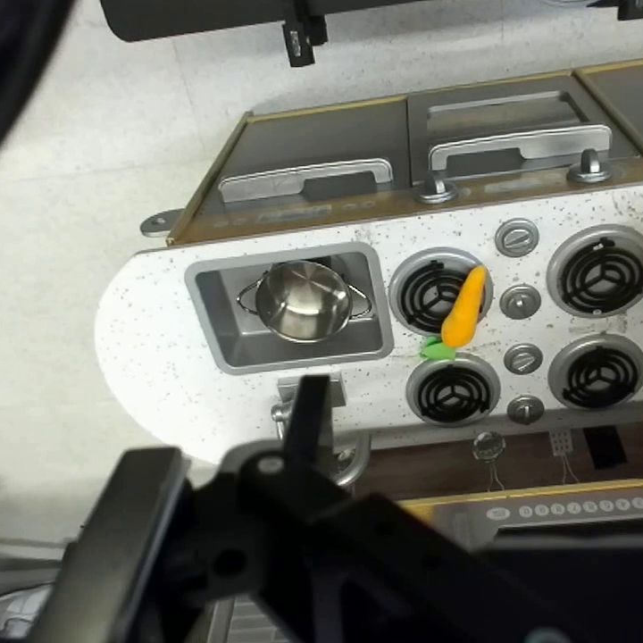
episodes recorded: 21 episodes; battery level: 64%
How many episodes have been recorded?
21 episodes have been recorded.
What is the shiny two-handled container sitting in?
The grey sink
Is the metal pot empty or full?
Empty
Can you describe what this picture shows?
A robot gripper is above a toy kitchen counter with a metal pot in the sink and an orange toy carrot lying by the stove burners.
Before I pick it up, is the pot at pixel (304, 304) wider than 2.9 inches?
yep
